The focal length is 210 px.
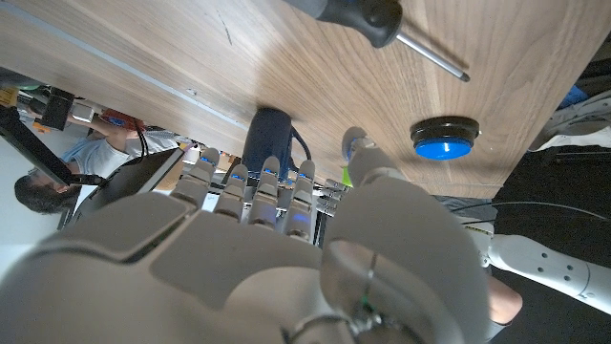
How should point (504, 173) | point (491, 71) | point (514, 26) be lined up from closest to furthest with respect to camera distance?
point (514, 26) < point (491, 71) < point (504, 173)

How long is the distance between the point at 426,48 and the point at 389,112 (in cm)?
11.8

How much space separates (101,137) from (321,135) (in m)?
1.50

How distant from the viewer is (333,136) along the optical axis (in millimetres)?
421

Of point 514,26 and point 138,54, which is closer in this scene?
point 514,26

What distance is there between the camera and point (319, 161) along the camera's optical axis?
2.076ft

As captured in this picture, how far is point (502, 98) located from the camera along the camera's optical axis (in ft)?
0.77

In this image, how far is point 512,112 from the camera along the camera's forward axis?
0.26m

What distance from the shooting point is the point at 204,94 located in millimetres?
339

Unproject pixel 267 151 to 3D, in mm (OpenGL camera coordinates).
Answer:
(-52, 37, -328)

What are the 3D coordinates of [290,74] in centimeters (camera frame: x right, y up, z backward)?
(-1.3, 11.5, -25.6)

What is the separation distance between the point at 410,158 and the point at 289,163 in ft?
0.94

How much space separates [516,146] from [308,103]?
33.6 cm

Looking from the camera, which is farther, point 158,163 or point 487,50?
point 158,163

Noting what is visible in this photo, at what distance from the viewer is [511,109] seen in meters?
0.25

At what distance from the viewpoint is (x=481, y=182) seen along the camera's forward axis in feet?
1.83

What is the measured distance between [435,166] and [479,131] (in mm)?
199

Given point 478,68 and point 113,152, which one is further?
point 113,152

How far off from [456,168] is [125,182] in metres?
0.96

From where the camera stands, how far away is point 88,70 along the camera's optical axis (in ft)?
1.07

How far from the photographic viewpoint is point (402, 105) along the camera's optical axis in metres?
0.28

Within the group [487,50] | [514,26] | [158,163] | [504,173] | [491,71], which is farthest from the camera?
[158,163]

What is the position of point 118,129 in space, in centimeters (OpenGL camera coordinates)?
(-102.0, 24.6, -118.5)
